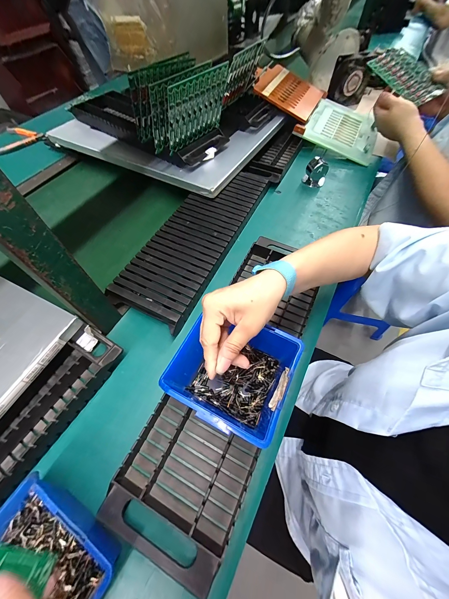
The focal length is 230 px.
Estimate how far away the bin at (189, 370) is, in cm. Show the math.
Edge pixels: (164, 370), (274, 431)
Physical size ≈ 15.3 cm
Size in the image = √((274 − 164)² + (431 − 370)²) = 126 px
Depth = focal length × physical size / size in the image = 230 × 15.3 / 126 = 27.9 cm
